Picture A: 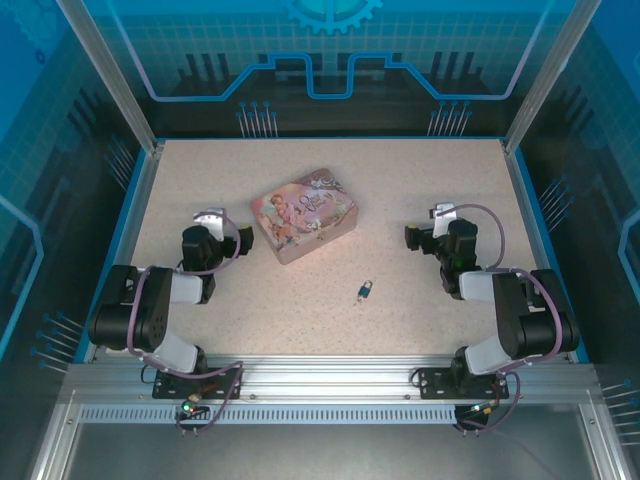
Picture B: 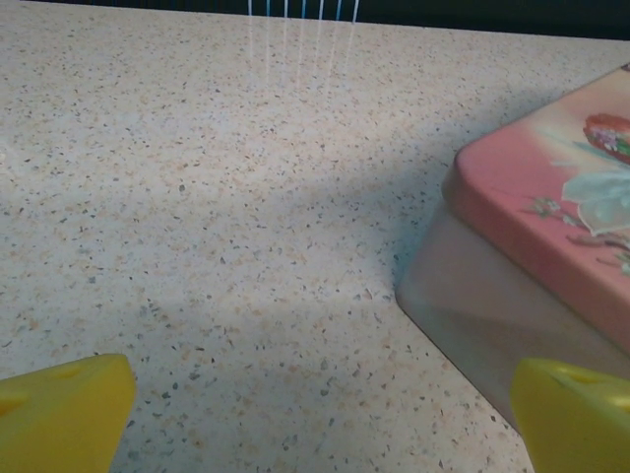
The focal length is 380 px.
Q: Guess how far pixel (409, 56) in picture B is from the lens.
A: 358 millimeters.
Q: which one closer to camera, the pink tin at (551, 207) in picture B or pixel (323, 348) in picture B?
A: The pink tin at (551, 207) in picture B.
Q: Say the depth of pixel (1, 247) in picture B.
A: 184 millimeters.
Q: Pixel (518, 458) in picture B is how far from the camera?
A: 147 millimeters.
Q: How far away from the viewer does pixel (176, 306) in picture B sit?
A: 174 millimeters.
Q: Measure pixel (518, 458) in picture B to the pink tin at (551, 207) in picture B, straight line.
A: 101 millimeters.
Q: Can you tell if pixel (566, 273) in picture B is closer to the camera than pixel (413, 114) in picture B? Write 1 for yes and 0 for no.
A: 1
